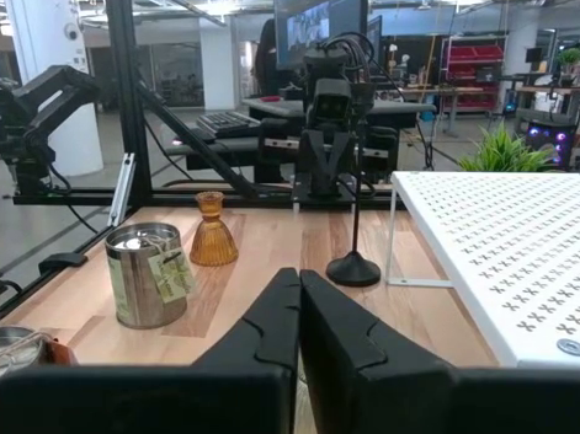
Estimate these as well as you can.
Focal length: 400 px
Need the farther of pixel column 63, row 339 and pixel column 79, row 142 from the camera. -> Pixel column 79, row 142 is further.
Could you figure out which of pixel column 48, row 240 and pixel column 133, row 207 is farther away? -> It's pixel column 48, row 240.
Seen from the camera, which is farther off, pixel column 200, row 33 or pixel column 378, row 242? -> Pixel column 200, row 33 lies farther out.
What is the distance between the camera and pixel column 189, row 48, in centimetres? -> 382 centimeters, roughly.
